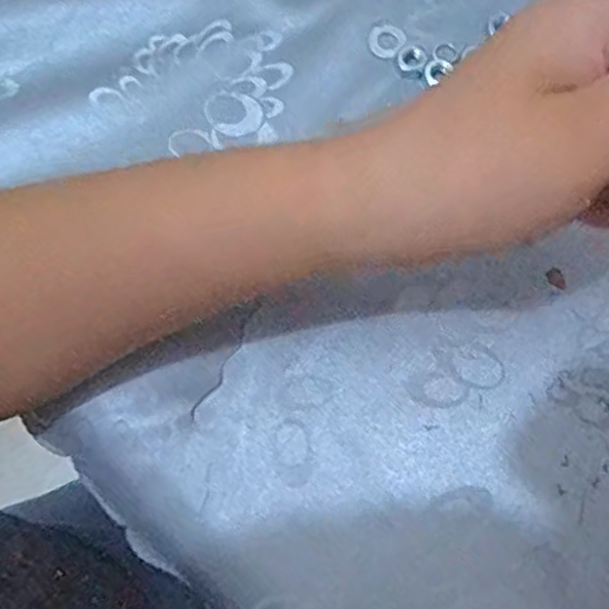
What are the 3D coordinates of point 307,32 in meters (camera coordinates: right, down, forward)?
(0.001, -0.117, 0.297)

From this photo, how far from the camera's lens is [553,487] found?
24.6 centimetres

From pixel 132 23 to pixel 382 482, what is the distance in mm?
215

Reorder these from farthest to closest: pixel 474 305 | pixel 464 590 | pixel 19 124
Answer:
pixel 19 124 → pixel 474 305 → pixel 464 590

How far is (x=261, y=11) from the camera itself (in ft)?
0.991

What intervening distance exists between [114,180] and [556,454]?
0.176 meters

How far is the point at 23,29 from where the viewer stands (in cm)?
30.6

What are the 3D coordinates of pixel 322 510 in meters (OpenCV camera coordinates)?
(0.007, 0.072, 0.251)

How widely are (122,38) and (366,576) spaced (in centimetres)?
23.4

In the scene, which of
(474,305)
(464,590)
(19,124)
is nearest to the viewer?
(464,590)

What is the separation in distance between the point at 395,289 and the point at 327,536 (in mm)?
92

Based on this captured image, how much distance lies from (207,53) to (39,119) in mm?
74

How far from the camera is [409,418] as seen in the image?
25.7 centimetres

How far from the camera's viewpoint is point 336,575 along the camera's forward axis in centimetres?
24.6

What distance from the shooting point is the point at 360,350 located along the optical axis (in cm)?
26.4

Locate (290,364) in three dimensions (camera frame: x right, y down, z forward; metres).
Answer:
(-0.005, 0.022, 0.263)

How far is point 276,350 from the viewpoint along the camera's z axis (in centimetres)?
26.4

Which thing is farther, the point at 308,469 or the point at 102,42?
the point at 102,42

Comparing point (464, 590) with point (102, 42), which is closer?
point (464, 590)

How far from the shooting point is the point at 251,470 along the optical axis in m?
0.255

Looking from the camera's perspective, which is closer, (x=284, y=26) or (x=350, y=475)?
(x=350, y=475)

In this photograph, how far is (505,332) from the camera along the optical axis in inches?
10.35

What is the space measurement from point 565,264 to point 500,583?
11.8 centimetres
